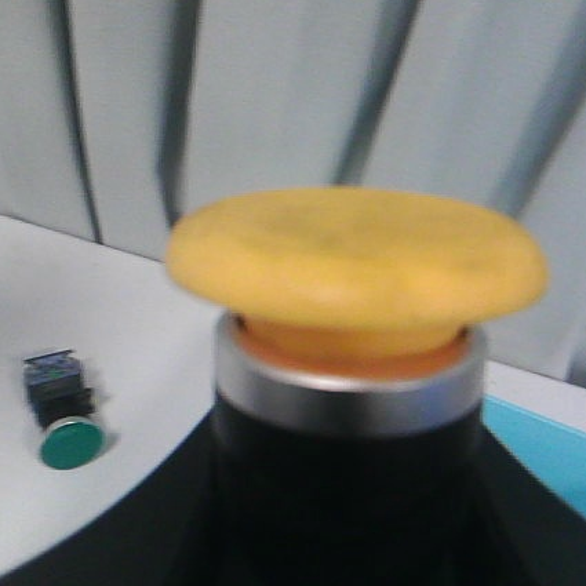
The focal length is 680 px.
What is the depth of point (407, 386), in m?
0.075
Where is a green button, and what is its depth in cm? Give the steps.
Pixel: (71, 444)
Endpoints: (43, 443), (102, 443)
Size in the image = 102 - 43 = 59 px
Physical size: about 3.6 cm
Depth = focal length * physical size / size in the image = 680 * 3.6 / 59 = 41.5 cm
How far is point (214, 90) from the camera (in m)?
0.450
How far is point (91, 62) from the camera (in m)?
0.454
